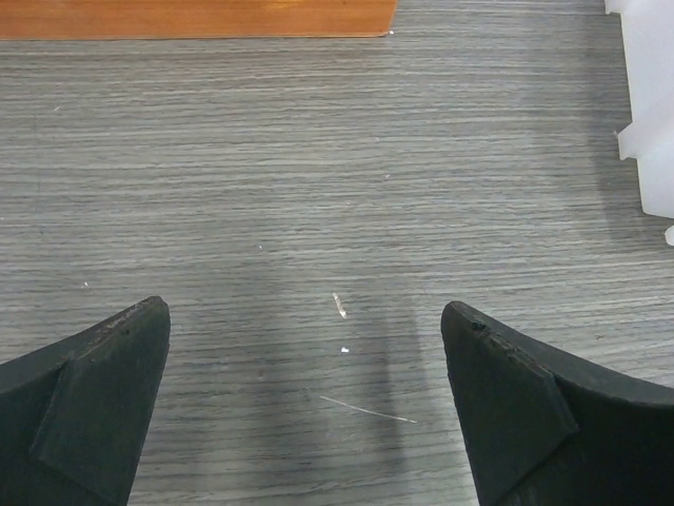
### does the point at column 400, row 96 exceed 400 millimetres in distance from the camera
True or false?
false

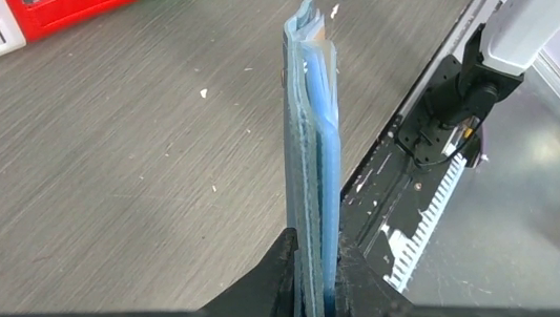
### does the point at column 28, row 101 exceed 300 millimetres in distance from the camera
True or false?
true

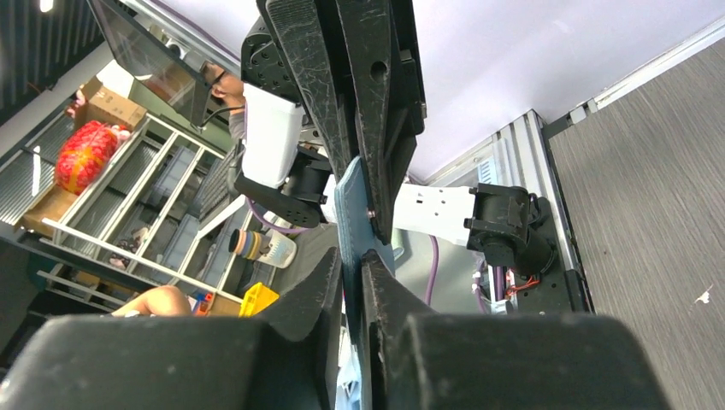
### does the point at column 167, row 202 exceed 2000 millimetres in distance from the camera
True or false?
true

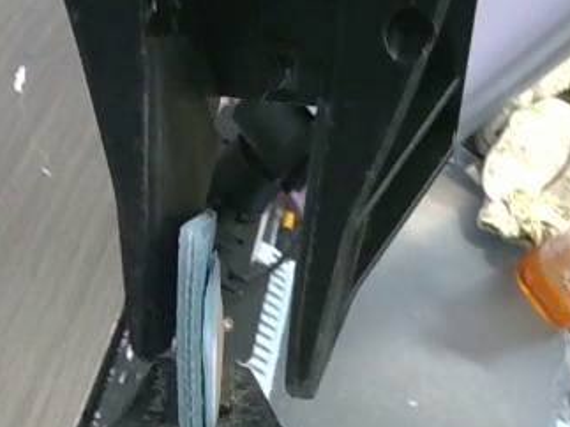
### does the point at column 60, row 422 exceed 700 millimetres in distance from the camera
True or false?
false

